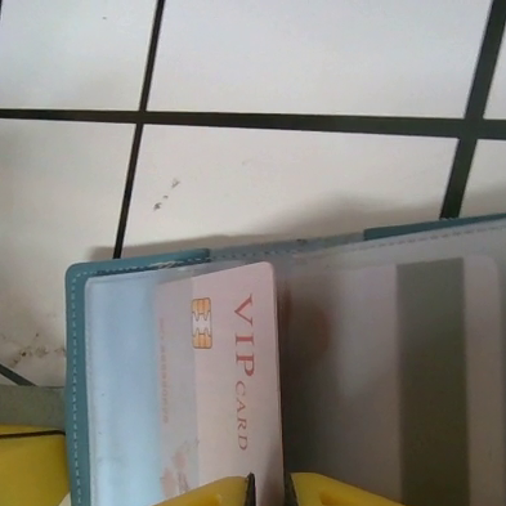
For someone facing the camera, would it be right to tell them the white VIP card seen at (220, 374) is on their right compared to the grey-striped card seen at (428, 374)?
Yes

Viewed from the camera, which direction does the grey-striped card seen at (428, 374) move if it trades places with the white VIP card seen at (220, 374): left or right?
Left

